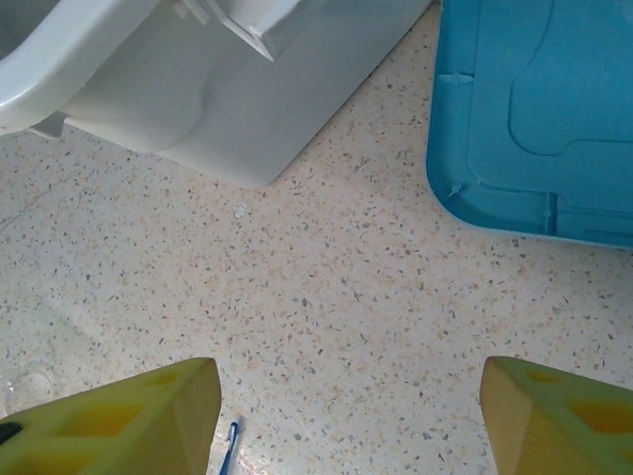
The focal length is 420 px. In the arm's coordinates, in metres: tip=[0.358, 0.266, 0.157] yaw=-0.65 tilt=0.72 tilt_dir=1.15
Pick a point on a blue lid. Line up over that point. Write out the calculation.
Blue lid: at (556, 133)
Where the gripper would land: (400, 347)
Offset right in the picture: about 0.091 m
Offset up in the picture: about 0.113 m
Picture right, in the arm's axes = (cos(yaw), sin(yaw)) = (cos(-0.65), sin(-0.65)) = (0.796, -0.605)
Picture up, in the arm's axes = (-sin(yaw), cos(yaw)) = (0.605, 0.796)
Move = offset right * picture right + offset up * picture up = 0.091 * (0.796, -0.605) + 0.113 * (0.605, 0.796) = (0.141, 0.035) m
Goal = tip + move = (0.358, 0.266) + (0.141, 0.035) = (0.499, 0.301) m
Distance to move = sqrt(0.141^2 + 0.035^2) = 0.145 m
Lined up to begin with (within 0.02 m)? 0.145 >= 0.02, so no
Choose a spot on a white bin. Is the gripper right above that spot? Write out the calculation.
White bin: at (211, 66)
Where the gripper would land: (400, 347)
Offset right in the picture: about -0.051 m
Offset up in the picture: about 0.099 m
Picture right, in the arm's axes = (cos(yaw), sin(yaw)) = (cos(-0.65), sin(-0.65)) = (0.796, -0.605)
Picture up, in the arm's axes = (-sin(yaw), cos(yaw)) = (0.605, 0.796)
Move = offset right * picture right + offset up * picture up = -0.051 * (0.796, -0.605) + 0.099 * (0.605, 0.796) = (0.019, 0.110) m
Goal = tip + move = (0.358, 0.266) + (0.019, 0.110) = (0.377, 0.376) m
Distance to move = sqrt(0.019^2 + 0.110^2) = 0.112 m
Lined up (within 0.02 m)? 0.112 >= 0.02, so no
